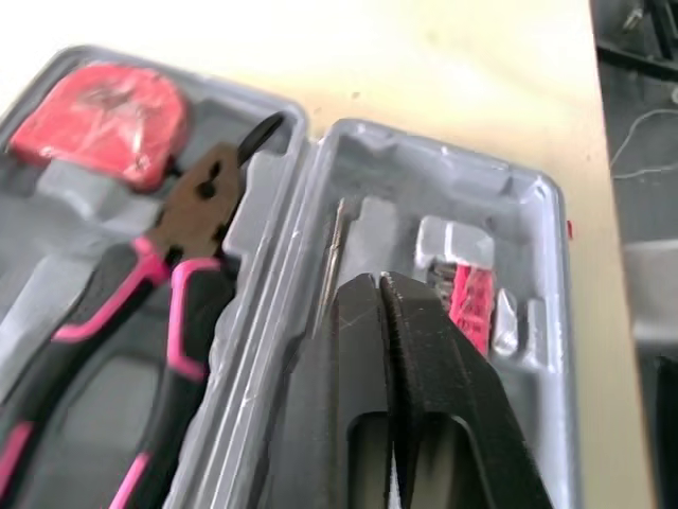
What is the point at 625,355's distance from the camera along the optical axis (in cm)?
19.5

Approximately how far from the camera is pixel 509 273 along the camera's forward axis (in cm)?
18.5

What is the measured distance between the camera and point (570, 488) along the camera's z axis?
0.140m

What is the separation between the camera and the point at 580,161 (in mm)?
247

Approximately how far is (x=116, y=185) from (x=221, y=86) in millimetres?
66

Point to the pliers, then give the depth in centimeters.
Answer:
(195, 211), 16.4 centimeters

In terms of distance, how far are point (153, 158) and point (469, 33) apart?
227 millimetres

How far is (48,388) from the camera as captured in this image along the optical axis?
12.9 centimetres

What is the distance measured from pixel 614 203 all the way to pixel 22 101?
301 mm

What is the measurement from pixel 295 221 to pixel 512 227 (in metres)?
0.108

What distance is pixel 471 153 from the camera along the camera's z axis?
199mm

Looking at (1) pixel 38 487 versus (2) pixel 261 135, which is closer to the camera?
(1) pixel 38 487

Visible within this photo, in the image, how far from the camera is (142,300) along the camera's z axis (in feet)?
0.491

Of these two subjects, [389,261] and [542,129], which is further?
[542,129]

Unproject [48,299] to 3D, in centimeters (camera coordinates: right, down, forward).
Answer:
(-10.2, 1.6, 14.1)

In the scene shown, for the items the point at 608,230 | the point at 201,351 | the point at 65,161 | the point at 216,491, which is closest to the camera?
the point at 216,491

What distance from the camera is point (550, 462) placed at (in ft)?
0.489

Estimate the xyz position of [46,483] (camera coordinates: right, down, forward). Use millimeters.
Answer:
(-90, 69, 122)

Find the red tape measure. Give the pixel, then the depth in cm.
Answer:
[100, 111], 17.0 cm
